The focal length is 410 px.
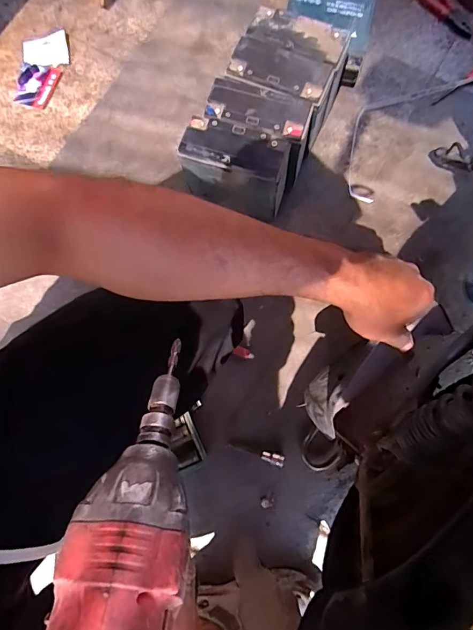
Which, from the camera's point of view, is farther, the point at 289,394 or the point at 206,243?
the point at 289,394

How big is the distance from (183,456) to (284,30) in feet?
2.509

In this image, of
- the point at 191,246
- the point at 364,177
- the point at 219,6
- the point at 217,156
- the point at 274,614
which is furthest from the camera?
the point at 219,6

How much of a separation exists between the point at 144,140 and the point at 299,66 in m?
0.359

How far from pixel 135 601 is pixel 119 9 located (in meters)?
1.139

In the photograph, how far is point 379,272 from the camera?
0.364 metres

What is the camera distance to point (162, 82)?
2.895 ft

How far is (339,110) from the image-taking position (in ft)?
2.802

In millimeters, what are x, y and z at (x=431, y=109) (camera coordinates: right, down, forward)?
(412, -434, 848)

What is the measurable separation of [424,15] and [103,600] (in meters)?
1.173

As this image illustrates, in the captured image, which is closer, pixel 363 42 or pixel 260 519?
pixel 260 519

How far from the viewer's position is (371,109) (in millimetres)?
857

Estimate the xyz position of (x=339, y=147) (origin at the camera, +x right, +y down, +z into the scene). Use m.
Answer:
(0.214, -0.349, 0.839)

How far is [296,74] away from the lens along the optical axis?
2.236ft

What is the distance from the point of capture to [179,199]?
1.118 ft

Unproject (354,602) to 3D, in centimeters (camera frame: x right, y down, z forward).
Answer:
(10.5, 25.6, 36.9)

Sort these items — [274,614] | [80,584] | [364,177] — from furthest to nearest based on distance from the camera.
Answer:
[364,177] → [274,614] → [80,584]

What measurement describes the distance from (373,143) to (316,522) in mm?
740

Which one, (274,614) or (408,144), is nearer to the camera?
(274,614)

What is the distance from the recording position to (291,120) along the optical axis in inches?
26.10

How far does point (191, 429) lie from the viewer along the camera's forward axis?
2.390 ft

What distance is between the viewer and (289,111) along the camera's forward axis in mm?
669

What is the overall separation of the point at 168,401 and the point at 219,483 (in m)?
0.508
